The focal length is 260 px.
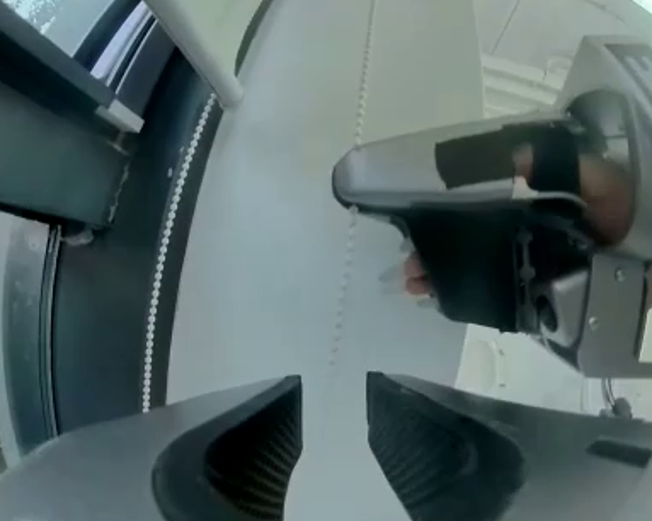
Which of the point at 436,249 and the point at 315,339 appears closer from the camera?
the point at 436,249

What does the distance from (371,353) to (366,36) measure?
0.28 m

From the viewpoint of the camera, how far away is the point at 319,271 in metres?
0.19

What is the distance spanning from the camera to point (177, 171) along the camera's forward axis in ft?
0.56

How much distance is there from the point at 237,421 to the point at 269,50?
0.976 feet

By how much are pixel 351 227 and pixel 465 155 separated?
0.11 m

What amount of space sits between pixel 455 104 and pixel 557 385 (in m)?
2.19

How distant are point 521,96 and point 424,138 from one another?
2180 millimetres

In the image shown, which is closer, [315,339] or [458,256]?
[458,256]

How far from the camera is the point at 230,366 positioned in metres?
0.19

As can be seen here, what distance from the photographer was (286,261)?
0.630ft

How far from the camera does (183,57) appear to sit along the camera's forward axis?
0.587 feet

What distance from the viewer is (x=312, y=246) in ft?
0.62

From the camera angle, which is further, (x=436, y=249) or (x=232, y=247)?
(x=232, y=247)

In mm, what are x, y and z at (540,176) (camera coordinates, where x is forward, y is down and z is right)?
(70, -29, 73)

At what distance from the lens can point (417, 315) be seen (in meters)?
0.18

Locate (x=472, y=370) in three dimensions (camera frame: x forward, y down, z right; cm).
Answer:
(132.1, 65.1, 85.5)

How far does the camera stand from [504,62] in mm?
1198

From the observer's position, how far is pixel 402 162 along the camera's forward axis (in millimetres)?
89

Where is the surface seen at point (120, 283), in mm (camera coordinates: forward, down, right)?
(170, 19, -161)

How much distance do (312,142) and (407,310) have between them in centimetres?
15.0
